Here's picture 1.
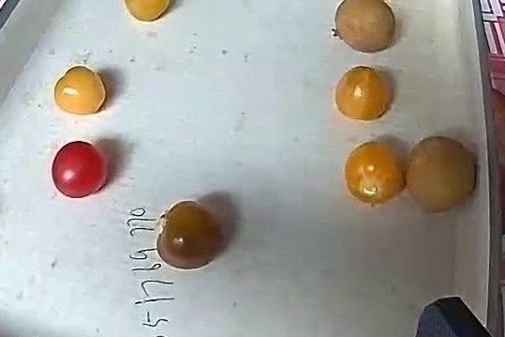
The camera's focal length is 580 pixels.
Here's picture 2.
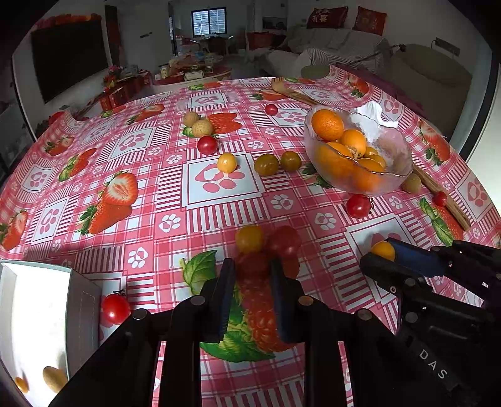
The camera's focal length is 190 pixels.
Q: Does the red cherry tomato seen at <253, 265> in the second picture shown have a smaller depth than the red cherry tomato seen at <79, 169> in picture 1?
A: yes
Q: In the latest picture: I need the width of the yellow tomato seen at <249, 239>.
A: 1.9 centimetres
